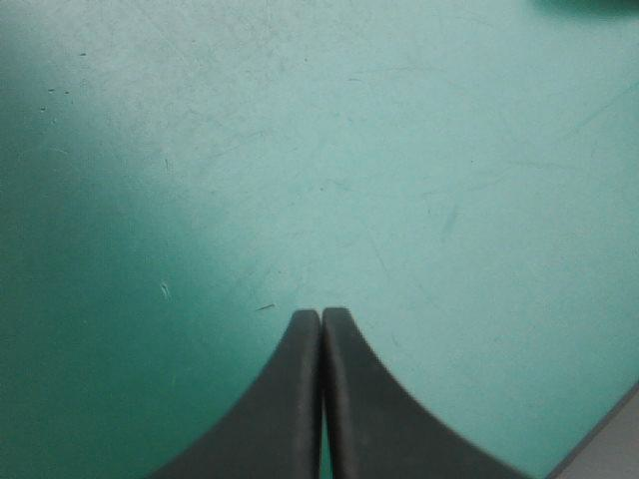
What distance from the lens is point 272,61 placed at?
0.287m

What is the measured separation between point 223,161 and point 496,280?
150 mm

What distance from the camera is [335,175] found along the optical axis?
0.256 metres

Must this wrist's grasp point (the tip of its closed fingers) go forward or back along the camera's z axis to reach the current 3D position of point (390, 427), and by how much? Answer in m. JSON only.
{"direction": "back", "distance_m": 0.051}

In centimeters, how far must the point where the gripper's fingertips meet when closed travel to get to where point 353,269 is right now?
11.7

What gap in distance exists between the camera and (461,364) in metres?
0.216

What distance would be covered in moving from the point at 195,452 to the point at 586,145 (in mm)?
246

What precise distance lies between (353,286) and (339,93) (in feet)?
0.361

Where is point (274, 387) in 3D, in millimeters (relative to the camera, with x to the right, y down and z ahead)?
(-7, 29, 82)

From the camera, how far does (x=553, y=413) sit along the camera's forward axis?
8.11 inches

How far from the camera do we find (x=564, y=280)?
0.738 ft

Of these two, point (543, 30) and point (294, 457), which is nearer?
point (294, 457)

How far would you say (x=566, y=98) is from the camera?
25.9 cm

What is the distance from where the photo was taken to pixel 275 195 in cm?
25.5

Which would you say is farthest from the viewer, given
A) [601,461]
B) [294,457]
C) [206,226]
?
[206,226]

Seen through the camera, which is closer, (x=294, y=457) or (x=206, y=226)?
(x=294, y=457)

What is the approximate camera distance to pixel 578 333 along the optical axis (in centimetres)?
21.6

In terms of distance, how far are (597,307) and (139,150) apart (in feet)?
0.788

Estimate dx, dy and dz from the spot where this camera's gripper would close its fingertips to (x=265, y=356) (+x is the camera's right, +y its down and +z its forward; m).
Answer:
(-0.025, 0.033, 0.105)

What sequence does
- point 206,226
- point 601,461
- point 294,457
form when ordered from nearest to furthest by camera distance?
point 294,457
point 601,461
point 206,226

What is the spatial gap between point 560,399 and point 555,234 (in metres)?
0.074

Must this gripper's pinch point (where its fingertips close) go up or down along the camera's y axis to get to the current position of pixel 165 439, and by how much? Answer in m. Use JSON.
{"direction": "down", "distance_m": 0.066}

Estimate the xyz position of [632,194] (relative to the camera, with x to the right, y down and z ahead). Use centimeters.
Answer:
(15.0, -1.0, 23.7)

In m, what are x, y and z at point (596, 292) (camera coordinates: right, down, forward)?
(0.125, 0.035, 0.222)

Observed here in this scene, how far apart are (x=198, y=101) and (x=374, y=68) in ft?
0.334

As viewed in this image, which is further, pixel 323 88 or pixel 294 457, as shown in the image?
pixel 323 88

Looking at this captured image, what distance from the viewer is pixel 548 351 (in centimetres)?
21.5
